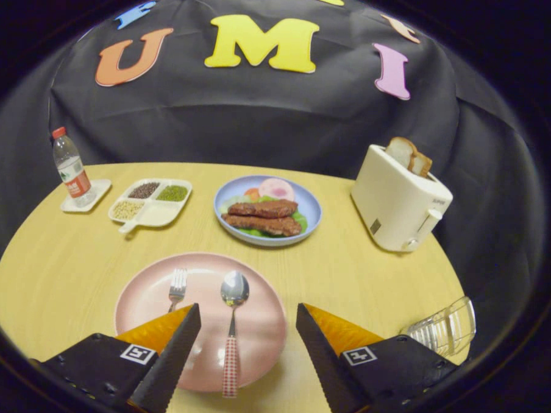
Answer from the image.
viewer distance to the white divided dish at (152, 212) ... 13 inches
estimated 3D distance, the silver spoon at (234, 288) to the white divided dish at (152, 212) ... 9 inches
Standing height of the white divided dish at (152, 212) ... 1 inch
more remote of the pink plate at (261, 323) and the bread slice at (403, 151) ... the bread slice
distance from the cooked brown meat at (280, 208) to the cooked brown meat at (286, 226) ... 2 inches
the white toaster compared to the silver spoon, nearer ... the silver spoon
